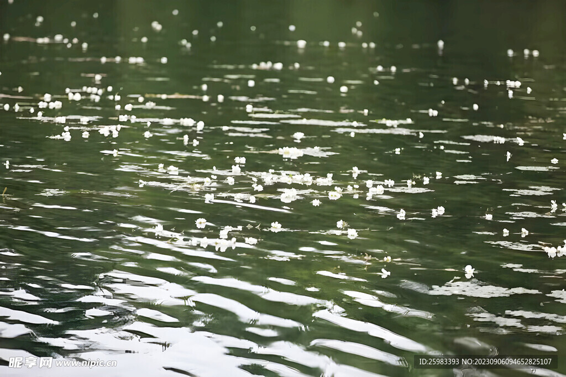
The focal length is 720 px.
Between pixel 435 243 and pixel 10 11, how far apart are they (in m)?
39.5

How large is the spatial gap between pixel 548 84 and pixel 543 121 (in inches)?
280

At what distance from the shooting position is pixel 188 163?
1418 centimetres

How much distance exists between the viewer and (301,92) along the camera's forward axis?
904 inches

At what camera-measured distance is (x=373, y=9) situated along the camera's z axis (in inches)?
2219

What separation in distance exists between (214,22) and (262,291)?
36413 mm

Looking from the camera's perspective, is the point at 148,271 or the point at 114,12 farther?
the point at 114,12

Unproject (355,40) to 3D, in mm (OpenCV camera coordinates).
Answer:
(3886, -7935, 38531)

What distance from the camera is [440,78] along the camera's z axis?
26594 mm

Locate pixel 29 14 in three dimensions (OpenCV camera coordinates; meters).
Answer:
(-14.66, -10.03, 41.59)

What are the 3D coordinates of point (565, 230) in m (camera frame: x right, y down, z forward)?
(4.33, 0.65, 11.03)

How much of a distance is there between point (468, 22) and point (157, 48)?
25.1 meters

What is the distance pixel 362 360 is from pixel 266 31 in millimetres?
34973

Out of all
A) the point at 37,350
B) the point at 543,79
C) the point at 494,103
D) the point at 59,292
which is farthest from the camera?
the point at 543,79

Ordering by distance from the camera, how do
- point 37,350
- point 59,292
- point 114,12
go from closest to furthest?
point 37,350 → point 59,292 → point 114,12

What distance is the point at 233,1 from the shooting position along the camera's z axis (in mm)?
56625

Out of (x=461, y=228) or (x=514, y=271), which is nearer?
(x=514, y=271)

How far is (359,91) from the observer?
920 inches

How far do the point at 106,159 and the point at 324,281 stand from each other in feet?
22.7

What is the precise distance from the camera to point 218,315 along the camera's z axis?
7777mm

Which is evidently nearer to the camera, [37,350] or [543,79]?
[37,350]

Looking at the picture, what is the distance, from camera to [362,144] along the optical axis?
1666 centimetres

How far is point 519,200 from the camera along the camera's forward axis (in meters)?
12.6
